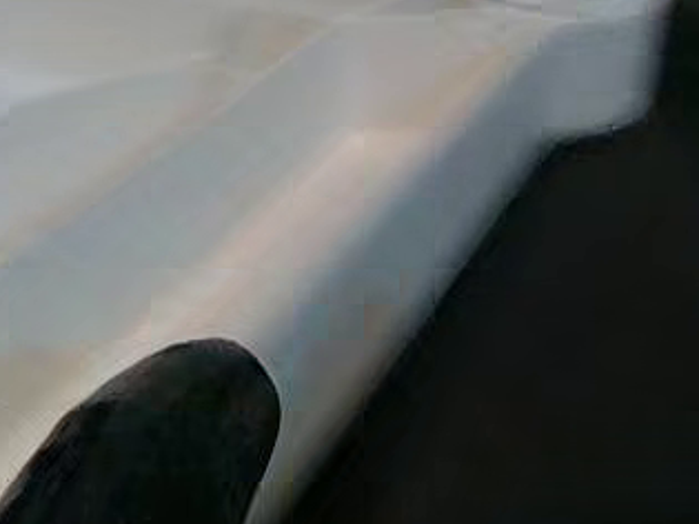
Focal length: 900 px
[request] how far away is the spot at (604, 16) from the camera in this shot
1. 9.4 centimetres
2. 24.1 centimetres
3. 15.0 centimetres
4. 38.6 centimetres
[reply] 2
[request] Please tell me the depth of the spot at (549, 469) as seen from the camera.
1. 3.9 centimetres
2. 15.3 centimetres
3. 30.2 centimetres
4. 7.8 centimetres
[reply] 2
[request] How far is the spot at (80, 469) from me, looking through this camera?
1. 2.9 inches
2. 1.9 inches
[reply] 1
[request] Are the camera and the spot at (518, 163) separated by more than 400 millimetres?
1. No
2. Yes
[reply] 1
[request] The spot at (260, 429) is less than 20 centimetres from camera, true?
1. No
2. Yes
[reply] 2
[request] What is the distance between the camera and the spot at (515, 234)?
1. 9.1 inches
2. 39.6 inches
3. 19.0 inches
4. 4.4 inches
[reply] 1
